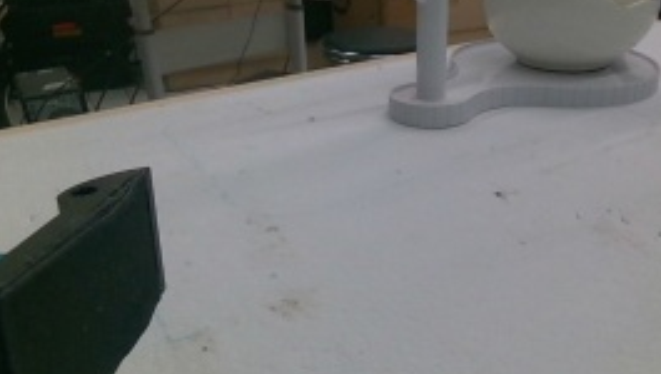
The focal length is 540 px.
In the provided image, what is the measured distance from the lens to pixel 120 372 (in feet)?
0.57

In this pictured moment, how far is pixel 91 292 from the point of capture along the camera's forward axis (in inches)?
2.79

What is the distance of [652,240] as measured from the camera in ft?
0.73

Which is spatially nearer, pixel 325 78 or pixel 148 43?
pixel 325 78

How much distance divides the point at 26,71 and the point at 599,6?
2.44 meters

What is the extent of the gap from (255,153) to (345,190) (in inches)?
2.88

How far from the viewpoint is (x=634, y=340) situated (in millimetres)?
173

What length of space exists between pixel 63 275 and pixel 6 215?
0.766 ft

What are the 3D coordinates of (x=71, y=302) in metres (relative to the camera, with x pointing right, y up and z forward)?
(-0.030, -0.014, 0.066)

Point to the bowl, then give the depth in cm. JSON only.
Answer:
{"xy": [569, 1], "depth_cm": 36.2}

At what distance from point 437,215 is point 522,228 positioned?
38 millimetres

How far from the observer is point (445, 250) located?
0.22m

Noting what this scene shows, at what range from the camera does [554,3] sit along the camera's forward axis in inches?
14.45

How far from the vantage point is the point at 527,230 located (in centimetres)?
23.5

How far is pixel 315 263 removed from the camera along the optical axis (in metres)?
0.22

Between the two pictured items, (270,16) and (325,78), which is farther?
(270,16)

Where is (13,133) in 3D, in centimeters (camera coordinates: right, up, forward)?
(-20.7, 3.6, 36.4)

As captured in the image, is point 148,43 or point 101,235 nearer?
point 101,235
